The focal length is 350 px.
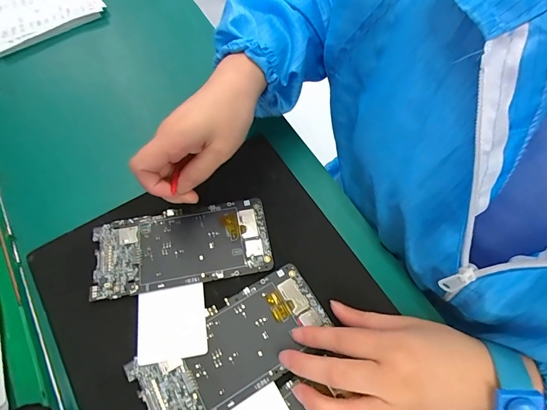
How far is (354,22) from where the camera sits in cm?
26.0

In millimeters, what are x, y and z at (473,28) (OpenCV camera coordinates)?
(110, -97, 192)

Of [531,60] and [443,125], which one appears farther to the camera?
[443,125]

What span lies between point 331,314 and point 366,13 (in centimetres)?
23.1

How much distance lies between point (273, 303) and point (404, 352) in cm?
10.9

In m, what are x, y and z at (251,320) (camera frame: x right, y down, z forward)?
(-0.018, 0.095, 0.289)

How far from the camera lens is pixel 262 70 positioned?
0.291 m

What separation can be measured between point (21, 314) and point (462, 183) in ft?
1.164

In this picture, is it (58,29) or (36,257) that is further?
(58,29)

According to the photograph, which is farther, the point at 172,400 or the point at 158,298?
the point at 158,298

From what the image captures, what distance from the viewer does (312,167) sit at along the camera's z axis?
37.3cm

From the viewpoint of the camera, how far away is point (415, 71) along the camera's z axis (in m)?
0.225

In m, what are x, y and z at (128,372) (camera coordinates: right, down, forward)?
(-0.112, 0.130, 0.271)

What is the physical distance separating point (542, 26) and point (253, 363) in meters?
0.269

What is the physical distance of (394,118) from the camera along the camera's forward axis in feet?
0.810

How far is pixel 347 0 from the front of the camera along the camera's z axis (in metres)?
0.257

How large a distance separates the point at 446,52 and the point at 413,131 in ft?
0.163

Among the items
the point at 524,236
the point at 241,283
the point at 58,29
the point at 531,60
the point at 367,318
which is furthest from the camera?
the point at 58,29

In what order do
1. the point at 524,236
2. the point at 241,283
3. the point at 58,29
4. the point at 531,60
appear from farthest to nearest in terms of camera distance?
the point at 58,29, the point at 241,283, the point at 524,236, the point at 531,60

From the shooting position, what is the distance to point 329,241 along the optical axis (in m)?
0.324

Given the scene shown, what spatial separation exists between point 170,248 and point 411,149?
0.216 metres

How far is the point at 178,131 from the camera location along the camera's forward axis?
0.882ft

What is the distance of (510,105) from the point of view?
165mm
